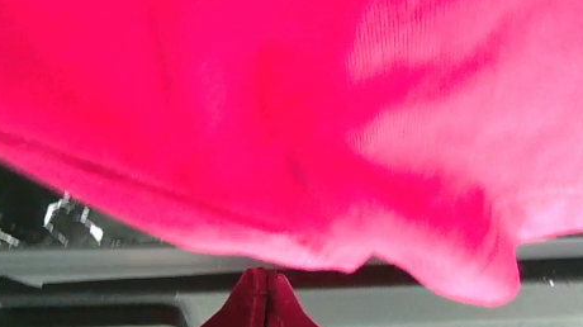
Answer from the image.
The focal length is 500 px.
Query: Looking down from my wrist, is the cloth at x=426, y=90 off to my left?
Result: No
